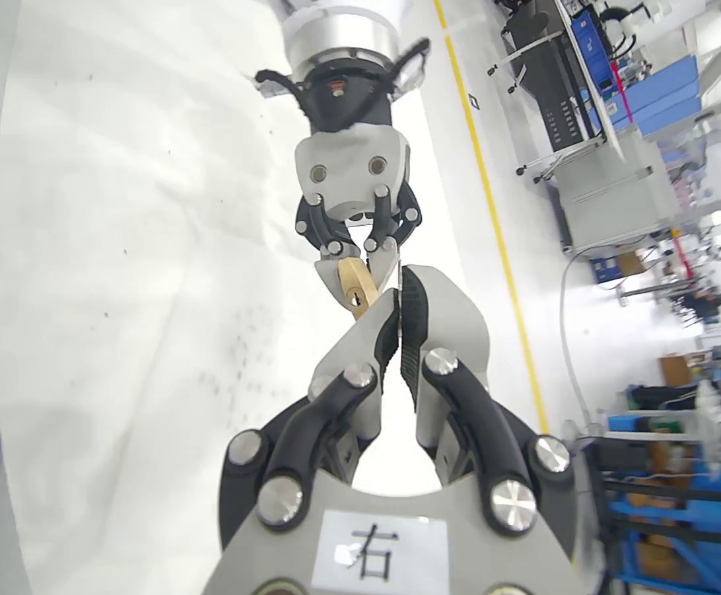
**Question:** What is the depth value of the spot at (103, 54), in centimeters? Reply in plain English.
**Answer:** The estimated depth of the spot at (103, 54) from the camera is 32.4 cm.

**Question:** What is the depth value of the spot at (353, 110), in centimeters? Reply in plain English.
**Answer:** The estimated depth of the spot at (353, 110) from the camera is 18.8 cm.

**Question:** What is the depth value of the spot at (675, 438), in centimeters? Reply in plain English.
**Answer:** The estimated depth of the spot at (675, 438) from the camera is 206.5 cm.

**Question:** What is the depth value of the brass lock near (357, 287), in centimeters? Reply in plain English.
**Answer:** The estimated depth of the brass lock near (357, 287) from the camera is 18.9 cm.

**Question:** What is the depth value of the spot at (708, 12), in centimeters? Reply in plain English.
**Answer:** The estimated depth of the spot at (708, 12) from the camera is 392.0 cm.

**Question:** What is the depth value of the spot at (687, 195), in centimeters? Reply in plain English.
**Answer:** The estimated depth of the spot at (687, 195) from the camera is 228.0 cm.

